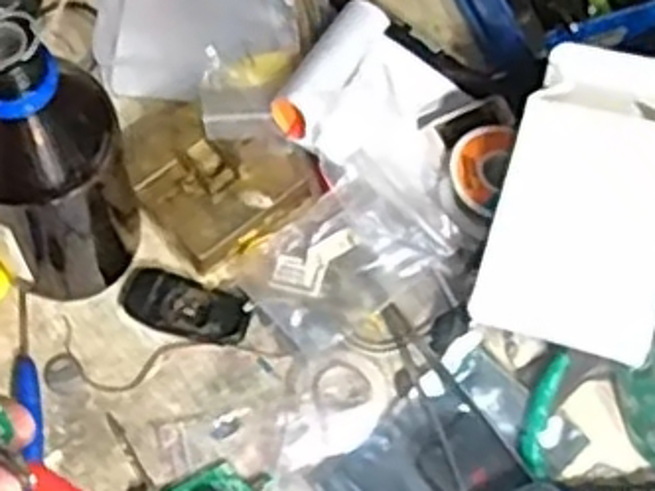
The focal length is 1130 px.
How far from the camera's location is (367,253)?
1.937 feet

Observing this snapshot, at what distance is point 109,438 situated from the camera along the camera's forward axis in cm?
56.7

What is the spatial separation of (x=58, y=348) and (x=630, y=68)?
0.324 meters

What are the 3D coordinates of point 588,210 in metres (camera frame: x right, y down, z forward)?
(0.126, -0.018, 0.567)

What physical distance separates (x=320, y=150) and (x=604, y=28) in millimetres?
173

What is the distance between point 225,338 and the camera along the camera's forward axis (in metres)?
0.590

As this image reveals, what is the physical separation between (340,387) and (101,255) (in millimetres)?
145

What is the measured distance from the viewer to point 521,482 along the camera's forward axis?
540mm

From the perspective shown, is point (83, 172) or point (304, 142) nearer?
point (83, 172)

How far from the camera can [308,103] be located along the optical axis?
0.594m

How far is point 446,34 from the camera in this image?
0.676m

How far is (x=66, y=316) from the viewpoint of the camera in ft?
1.943

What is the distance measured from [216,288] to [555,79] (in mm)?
205

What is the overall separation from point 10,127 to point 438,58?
268 mm

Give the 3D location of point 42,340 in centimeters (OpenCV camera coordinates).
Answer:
(-15.1, 5.0, 58.7)

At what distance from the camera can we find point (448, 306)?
59.4 centimetres

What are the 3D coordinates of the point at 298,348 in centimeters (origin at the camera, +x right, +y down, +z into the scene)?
(-1.5, 5.2, 57.7)

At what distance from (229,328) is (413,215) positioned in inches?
4.41

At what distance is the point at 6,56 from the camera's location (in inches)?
17.63

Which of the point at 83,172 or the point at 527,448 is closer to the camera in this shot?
the point at 83,172

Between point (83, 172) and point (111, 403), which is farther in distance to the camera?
point (111, 403)
